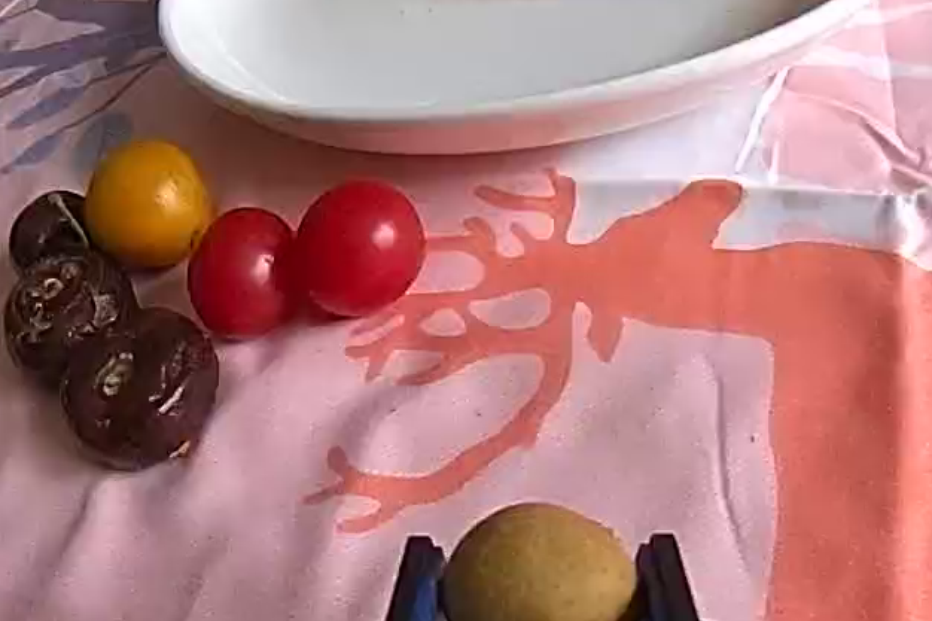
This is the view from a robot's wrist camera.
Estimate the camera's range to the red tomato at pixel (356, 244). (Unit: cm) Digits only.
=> 19.9
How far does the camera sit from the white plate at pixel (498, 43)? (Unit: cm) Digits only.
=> 27.4
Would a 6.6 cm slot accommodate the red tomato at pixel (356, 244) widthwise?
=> Yes.
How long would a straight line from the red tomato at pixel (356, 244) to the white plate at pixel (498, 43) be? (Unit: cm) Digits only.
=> 10.6
